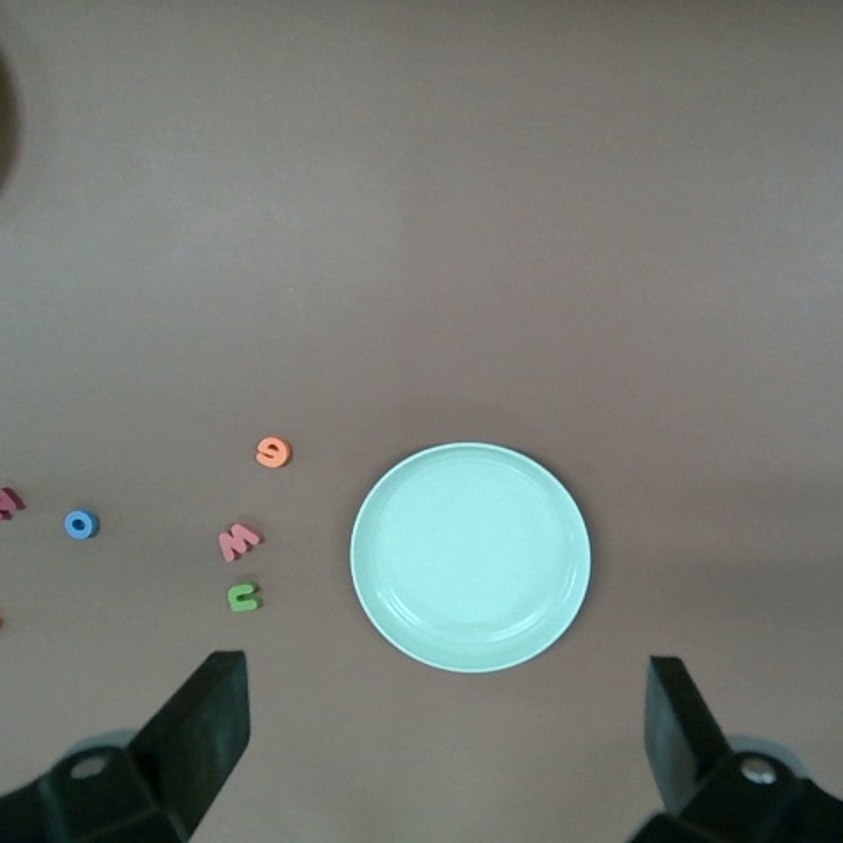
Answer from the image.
> Forward gap along the tool axis between gripper tips and the blue plate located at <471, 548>?
1: 102cm
2: 41cm
3: 161cm
4: 64cm
2: 41cm
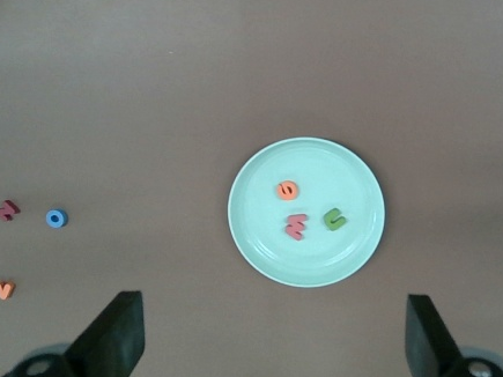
> Forward gap along the tool axis between gripper tips and the blue plate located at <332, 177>?
1: 62cm
2: 41cm
3: 94cm
2: 41cm
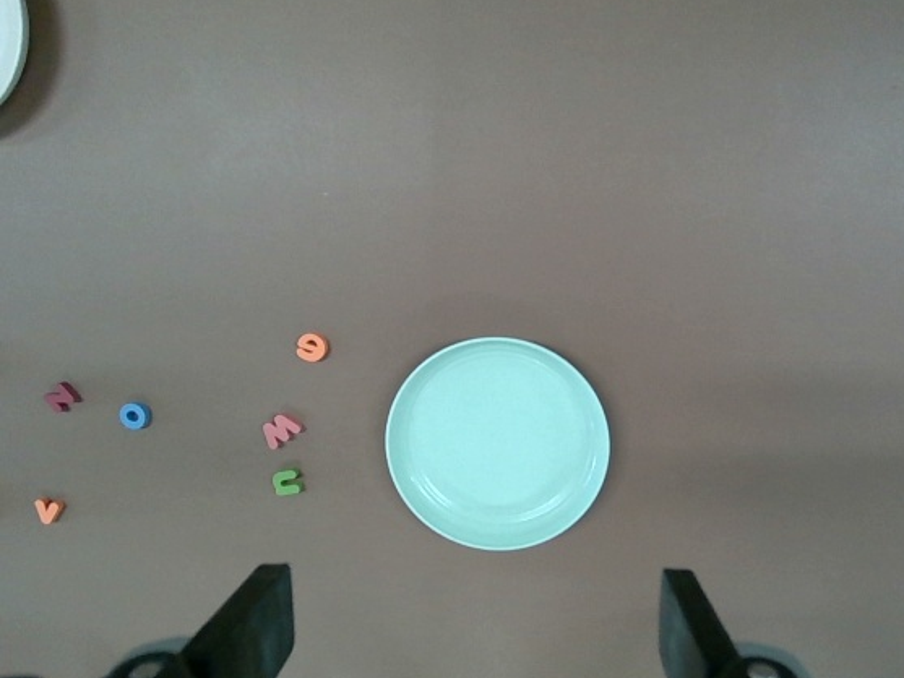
> Forward gap along the tool axis between gripper tips and the blue plate located at <495, 425>?
1: 23cm
2: 13cm
3: 40cm
3: 40cm
